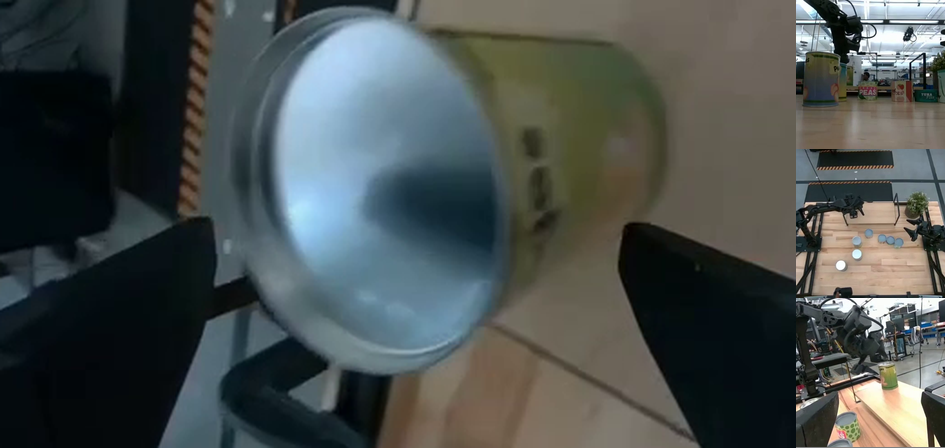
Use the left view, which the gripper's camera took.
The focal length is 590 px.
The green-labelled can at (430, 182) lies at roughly 9.2 cm from the camera.
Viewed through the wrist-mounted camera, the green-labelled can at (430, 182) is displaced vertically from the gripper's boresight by 1.9 cm up.
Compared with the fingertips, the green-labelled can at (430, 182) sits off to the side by 0.2 cm to the left.
